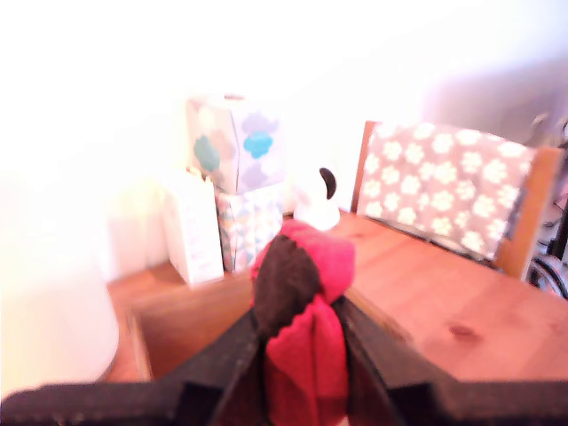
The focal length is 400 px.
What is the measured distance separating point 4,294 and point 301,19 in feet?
1.92

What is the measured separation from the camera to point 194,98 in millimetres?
579

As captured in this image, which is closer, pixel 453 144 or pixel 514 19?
pixel 453 144

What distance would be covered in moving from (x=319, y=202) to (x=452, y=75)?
0.58 meters

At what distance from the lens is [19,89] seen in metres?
0.46

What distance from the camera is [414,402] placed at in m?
0.06

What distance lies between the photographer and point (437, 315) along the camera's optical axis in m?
0.52

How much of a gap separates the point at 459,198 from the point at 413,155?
11.9 centimetres

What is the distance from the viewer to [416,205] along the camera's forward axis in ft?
2.45

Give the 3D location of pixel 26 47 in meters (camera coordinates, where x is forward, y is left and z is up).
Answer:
(0.450, 0.293, 0.190)

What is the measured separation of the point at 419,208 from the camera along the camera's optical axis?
74.2cm

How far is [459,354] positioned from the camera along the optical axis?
1.509ft

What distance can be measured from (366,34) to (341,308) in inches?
31.13

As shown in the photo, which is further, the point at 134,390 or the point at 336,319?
the point at 336,319

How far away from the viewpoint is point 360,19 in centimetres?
76.6

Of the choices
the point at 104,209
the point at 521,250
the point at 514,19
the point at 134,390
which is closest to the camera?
the point at 134,390

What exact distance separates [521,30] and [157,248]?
124.9 centimetres

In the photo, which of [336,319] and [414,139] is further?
[414,139]

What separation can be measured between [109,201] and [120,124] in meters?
0.11

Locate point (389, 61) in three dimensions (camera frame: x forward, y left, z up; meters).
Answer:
(0.868, -0.221, 0.334)

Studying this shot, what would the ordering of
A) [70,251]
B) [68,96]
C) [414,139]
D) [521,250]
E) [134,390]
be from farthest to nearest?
[414,139] → [521,250] → [68,96] → [70,251] → [134,390]

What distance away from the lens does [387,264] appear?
64.0 cm

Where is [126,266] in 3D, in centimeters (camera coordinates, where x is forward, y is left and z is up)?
(62.5, 24.9, -7.8)
